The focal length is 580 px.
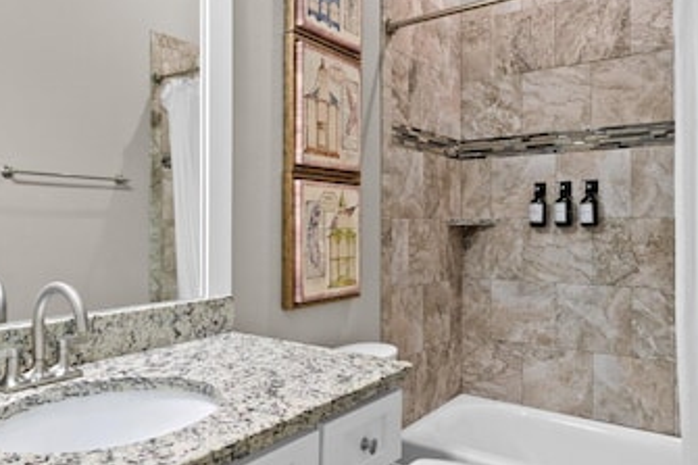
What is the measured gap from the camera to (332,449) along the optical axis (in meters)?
1.04

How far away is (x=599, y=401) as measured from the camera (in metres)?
2.65

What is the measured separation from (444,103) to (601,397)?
1460 millimetres

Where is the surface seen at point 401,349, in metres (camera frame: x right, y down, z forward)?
(0.20, 0.48, 2.43)

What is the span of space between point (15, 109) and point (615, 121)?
234 cm

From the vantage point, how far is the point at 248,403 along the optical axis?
98 cm

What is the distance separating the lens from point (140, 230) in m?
1.37

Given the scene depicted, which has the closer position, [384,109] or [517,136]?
[384,109]

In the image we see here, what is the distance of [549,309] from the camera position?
2.77m

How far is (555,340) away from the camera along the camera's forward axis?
2754mm

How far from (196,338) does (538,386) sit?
6.06ft

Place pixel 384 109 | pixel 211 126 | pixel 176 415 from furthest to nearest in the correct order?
pixel 384 109 > pixel 211 126 > pixel 176 415

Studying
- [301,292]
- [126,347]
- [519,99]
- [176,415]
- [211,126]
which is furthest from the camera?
[519,99]

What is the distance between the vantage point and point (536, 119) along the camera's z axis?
2.78 meters

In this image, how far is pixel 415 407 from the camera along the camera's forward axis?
8.20ft

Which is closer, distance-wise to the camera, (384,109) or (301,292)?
(301,292)

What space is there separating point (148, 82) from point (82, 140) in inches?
9.7

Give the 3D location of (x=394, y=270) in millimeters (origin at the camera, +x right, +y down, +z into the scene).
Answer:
(166, 150, 2372)

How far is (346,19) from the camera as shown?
2035 mm

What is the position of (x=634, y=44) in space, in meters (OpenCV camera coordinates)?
(1.16, -0.78, 2.59)

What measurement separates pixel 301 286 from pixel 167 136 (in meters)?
0.65

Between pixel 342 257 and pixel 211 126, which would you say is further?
pixel 342 257

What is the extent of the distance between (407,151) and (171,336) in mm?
1382
